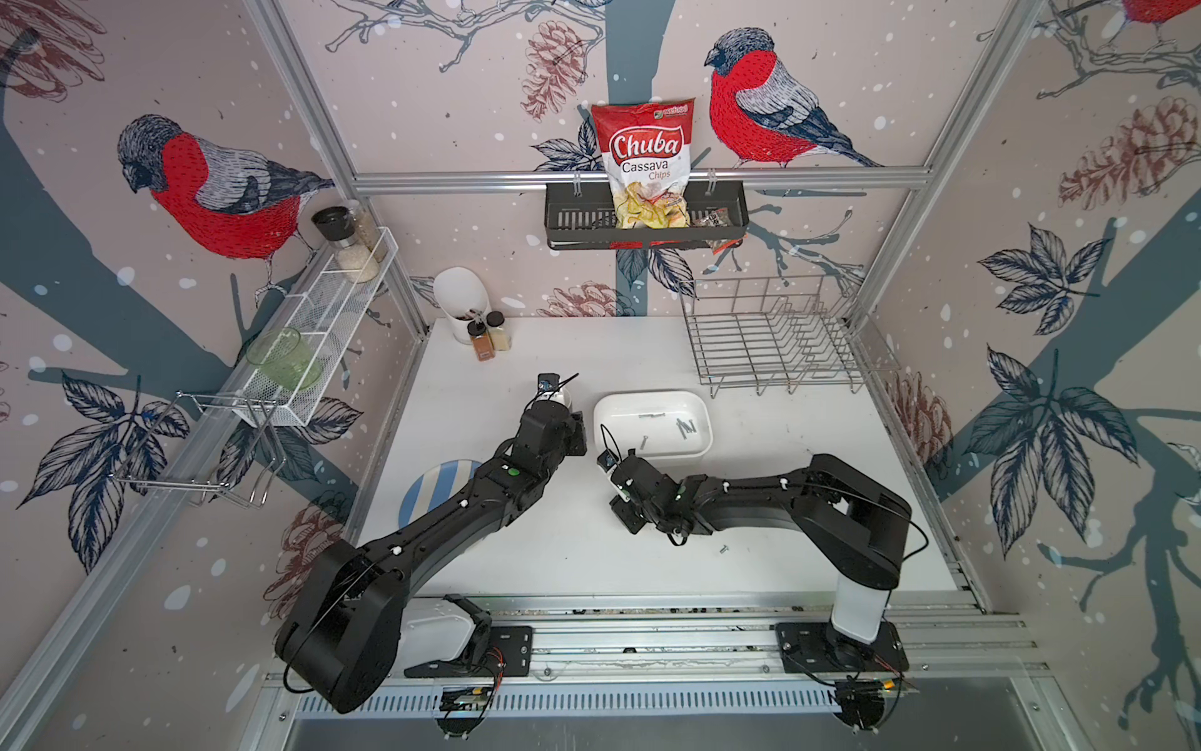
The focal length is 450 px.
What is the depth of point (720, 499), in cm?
61.4
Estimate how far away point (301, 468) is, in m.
0.829
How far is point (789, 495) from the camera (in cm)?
52.5
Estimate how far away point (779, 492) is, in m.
0.541
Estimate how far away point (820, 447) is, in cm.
99.6
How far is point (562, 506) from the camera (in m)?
0.902
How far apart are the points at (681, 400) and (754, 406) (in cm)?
19.3
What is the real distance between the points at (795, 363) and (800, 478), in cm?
60.3
